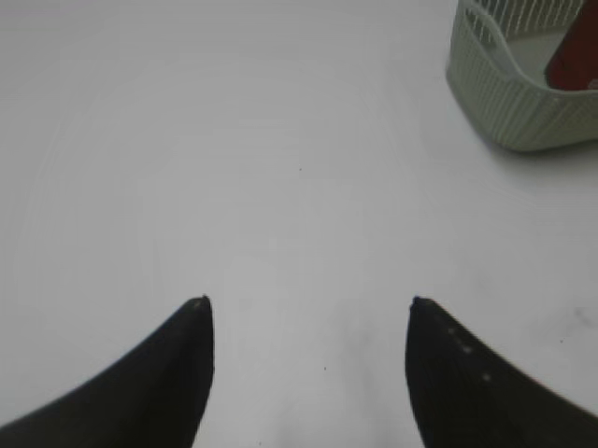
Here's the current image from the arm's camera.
> Estimate how far from the lens the pale green basket located at <509, 104> is. Report lengths in meters. Answer in JSON.
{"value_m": 0.382}
> Point <575, 361> and point <247, 94>: which of them is farther from the lens? Answer in JSON.
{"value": "point <247, 94>"}
> Nearer to camera: point <407, 432>, or point <82, 249>? Answer in JSON.
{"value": "point <407, 432>"}
